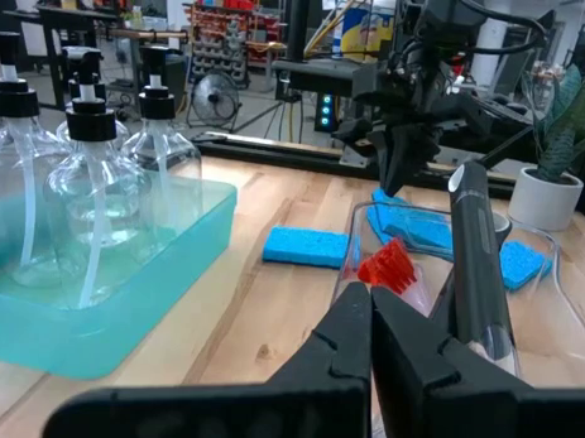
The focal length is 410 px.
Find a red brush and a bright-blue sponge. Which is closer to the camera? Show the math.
Red brush: at (387, 269), depth ≈ 35.1 cm
Bright-blue sponge: at (302, 246), depth ≈ 44.4 cm
Compare the depths: 35.1 < 44.4
Closer: red brush
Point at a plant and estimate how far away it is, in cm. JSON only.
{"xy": [572, 126], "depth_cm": 57.8}
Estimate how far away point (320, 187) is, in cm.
61.0
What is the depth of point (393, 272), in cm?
35.3
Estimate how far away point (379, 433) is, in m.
0.266
